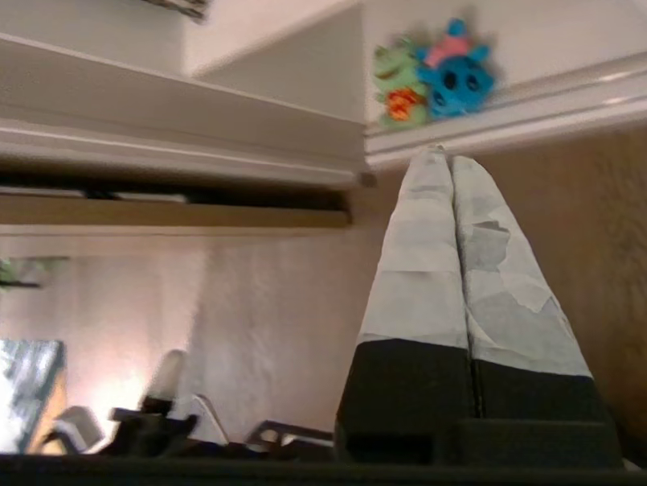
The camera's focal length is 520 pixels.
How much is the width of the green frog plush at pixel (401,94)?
about 9.5 cm
